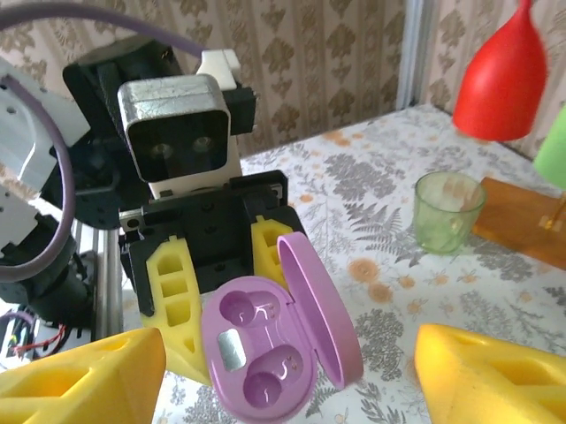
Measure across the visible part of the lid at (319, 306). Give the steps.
True span: about 5.4 cm
Opposite edges: (287, 234), (353, 381)
Span in the image = sqrt((353 - 287)^2 + (381 - 234)^2) = 161 px
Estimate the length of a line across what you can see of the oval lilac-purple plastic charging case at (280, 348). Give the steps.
True span: about 5.6 cm
Opposite edges: (240, 277), (309, 399)
Span in the image = sqrt((309 - 240)^2 + (399 - 277)^2) = 140 px
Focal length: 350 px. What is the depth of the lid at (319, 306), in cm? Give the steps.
Distance = focal length * true span / span in the image = 350 * 5.4 / 161 = 11.7 cm
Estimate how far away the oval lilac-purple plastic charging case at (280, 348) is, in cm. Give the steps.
Distance = focal length * true span / span in the image = 350 * 5.6 / 140 = 14.0 cm
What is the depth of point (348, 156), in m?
0.68
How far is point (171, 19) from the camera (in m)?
0.59
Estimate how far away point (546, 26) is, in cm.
52.8
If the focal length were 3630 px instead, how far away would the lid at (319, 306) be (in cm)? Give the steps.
Distance = focal length * true span / span in the image = 3630 * 5.4 / 161 = 121.8 cm
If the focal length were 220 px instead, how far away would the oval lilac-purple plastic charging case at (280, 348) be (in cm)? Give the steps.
Distance = focal length * true span / span in the image = 220 * 5.6 / 140 = 8.8 cm
